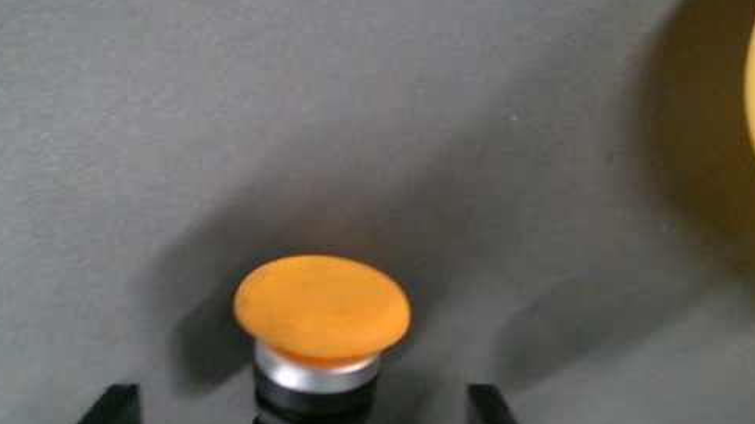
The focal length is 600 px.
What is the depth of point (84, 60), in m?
0.137
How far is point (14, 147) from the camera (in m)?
0.143
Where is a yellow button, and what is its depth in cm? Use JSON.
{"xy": [324, 310], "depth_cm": 12.8}
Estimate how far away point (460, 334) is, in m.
0.160
